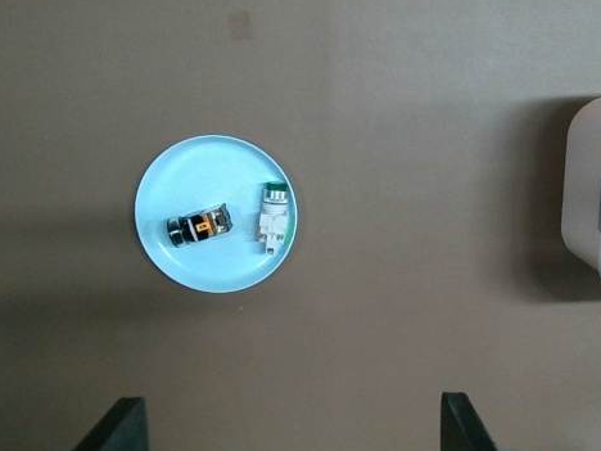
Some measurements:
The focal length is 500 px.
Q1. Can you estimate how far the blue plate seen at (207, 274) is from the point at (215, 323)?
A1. 6.5 centimeters

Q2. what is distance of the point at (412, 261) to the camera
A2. 60.9 centimeters

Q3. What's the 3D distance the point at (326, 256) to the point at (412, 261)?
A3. 10.7 centimeters

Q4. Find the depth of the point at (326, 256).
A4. 60.8 centimeters

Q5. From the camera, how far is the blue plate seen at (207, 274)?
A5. 61.0 centimeters

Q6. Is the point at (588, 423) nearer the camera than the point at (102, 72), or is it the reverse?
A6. The point at (102, 72)

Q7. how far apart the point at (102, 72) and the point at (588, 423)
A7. 76.2 centimeters

